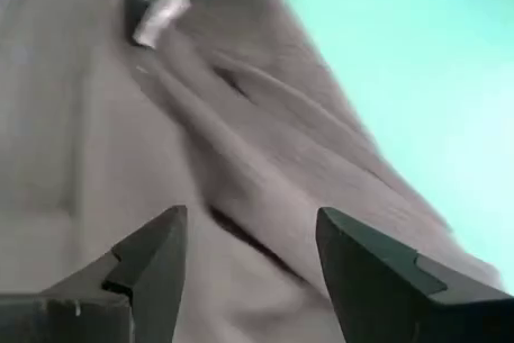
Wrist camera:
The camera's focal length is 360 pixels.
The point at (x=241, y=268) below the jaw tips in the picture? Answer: Yes.
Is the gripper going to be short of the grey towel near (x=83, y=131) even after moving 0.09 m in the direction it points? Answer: Yes
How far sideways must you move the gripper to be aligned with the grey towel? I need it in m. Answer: For the grey towel: 0.098 m left.
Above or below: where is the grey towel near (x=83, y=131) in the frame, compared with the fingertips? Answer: In the frame, the grey towel near (x=83, y=131) is above the fingertips.
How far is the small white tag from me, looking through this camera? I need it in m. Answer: The camera is 0.255 m from the small white tag.
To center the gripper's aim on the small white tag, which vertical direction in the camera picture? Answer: Shift up.
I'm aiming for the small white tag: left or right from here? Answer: Left.
